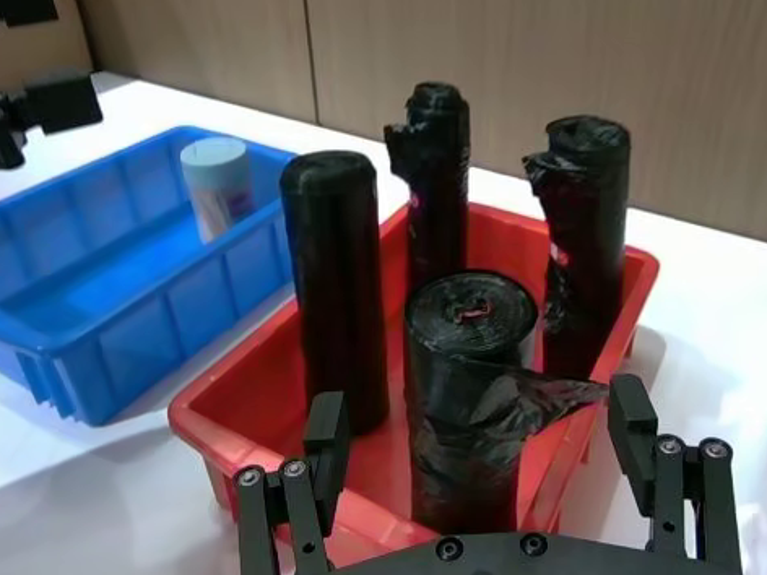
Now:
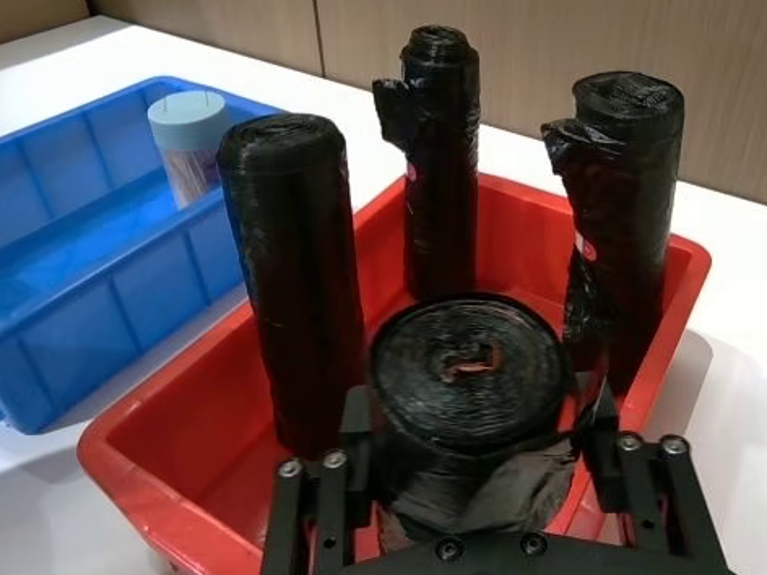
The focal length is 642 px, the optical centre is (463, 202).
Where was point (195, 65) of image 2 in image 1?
[203, 117]
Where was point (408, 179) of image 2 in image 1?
[411, 206]
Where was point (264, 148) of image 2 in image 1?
[317, 174]
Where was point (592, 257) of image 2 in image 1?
[564, 262]
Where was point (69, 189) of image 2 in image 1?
[103, 224]
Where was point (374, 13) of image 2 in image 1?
[366, 68]
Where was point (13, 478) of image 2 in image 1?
[86, 460]
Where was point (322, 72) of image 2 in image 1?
[317, 122]
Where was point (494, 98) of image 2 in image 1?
[474, 141]
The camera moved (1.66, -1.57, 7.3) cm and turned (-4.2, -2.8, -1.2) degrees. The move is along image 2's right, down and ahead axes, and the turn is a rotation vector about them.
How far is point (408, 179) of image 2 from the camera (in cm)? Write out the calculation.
In image 1: (411, 206)
Lens distortion: small
Corrected for the turn = (411, 206) rotated by (4.2, 2.8, 1.2) degrees = (443, 158)
Parallax in x = 443 − 408 = 35 px
Pixels from centre = 443 − 463 = -20 px
Depth = (focal length × move right − pixels from centre × move ahead) ÷ parallax = (642 × 1.66 − (-20) × 7.3) ÷ 35 = (1065.72 − (-146)) ÷ 35 = 1211.72 ÷ 35 = 34.6 cm
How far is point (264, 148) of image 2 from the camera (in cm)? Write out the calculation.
In image 1: (317, 174)
Lens distortion: small
Corrected for the turn = (317, 174) rotated by (4.2, 2.8, 1.2) degrees = (350, 124)
Parallax in x = 350 − 264 = 86 px
Pixels from centre = 350 − 463 = -113 px
Depth = (focal length × move right − pixels from centre × move ahead) ÷ parallax = (642 × 1.66 − (-113) × 7.3) ÷ 86 = (1065.72 − (-824.9)) ÷ 86 = 1890.62 ÷ 86 = 22.0 cm
